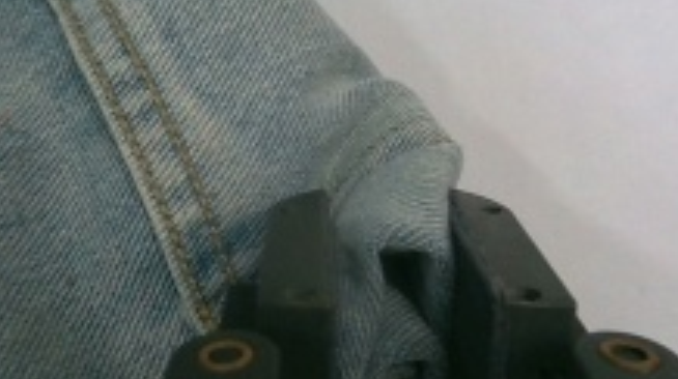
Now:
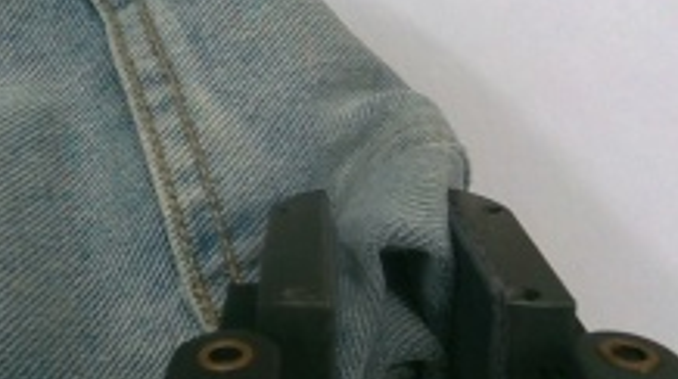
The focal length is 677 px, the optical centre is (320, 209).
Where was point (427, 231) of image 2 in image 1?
moved
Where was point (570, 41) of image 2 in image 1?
out of view
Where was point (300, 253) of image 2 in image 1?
on the gripper
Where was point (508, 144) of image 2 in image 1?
out of view
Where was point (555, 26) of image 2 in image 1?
out of view
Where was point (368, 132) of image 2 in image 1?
moved
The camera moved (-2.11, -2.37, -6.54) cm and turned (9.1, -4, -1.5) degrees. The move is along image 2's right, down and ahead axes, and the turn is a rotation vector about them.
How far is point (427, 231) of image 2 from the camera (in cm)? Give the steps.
Same point in image 1: it moved, so can't triangulate
Depth by eye ≈ 9.6 cm
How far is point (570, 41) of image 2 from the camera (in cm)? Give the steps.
Same point in image 1: out of view, so can't triangulate
Depth by eye ≈ 27.0 cm
